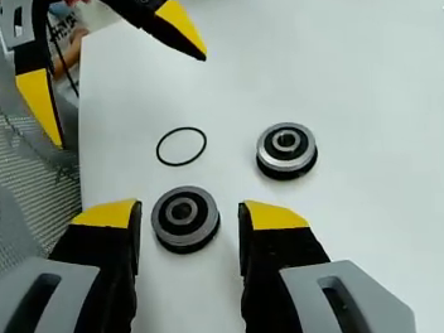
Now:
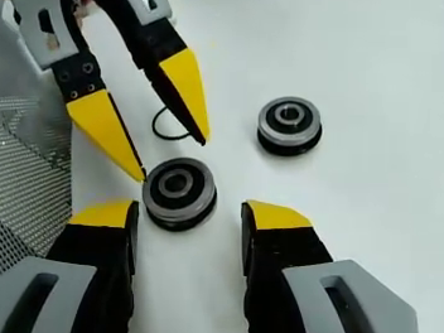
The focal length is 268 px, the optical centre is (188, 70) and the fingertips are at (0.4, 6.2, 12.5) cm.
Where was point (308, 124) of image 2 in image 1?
[304, 149]
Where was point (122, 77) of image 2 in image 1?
[126, 100]
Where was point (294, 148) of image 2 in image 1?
[291, 172]
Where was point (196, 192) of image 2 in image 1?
[200, 219]
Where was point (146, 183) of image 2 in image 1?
[154, 211]
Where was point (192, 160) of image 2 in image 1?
[195, 188]
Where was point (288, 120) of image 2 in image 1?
[285, 147]
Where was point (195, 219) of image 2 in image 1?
[200, 244]
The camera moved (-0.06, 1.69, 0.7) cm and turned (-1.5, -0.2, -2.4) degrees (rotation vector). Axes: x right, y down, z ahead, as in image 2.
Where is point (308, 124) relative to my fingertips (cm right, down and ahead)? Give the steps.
In image 1: (304, 149)
Lens distortion: too large to triangulate
Estimated depth ≈ 15.4 cm
Right of the camera ≈ 7.5 cm
Down from the camera ≈ 3.3 cm
From the fingertips = (right, down, depth) - fingertips = (7.5, 3.3, 15.4) - (0.4, 6.2, 12.5) = (7.1, -2.9, 2.9) cm
If I closed now, would that point be between the fingertips? no
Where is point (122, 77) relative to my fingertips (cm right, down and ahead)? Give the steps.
In image 1: (126, 100)
Lens distortion: too large to triangulate
Estimated depth ≈ 28.7 cm
Right of the camera = (x - centre x) × depth / focal length = (122 - 188) × 28.7 / 268 = -7.1 cm
Down from the camera = (y - centre y) × depth / focal length = (77 - 70) × 28.7 / 268 = 0.7 cm
From the fingertips = (right, down, depth) - fingertips = (-7.1, 0.7, 28.7) - (0.4, 6.2, 12.5) = (-7.5, -5.5, 16.2) cm
If I closed now, would that point be between the fingertips? no
